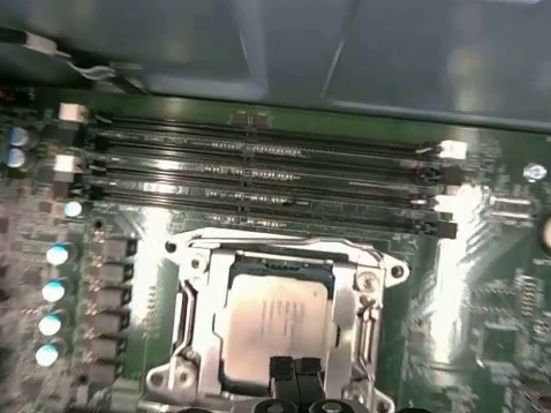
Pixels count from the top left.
Q: Which of pixel (425, 330) and pixel (363, 88) is at the greater distance from the camera? Tell me briefly.
A: Checking pixel (425, 330) against pixel (363, 88), the farther from the camera turns out to be pixel (425, 330).
Q: What distance is the cpu cover at (365, 306) from the camera at, in metres? Tell me briefly.
A: The cpu cover at (365, 306) appears at a camera distance of 0.185 meters.
Q: How far away from the viewer does pixel (66, 399) sit, in metres? Tell me briefly.
A: Pixel (66, 399) sits 0.191 meters from the camera.
Q: What's the distance to the motherboard at (499, 310) from the camera position, in metres? Tell me briefly.
A: The motherboard at (499, 310) has a depth from the camera of 0.189 meters.
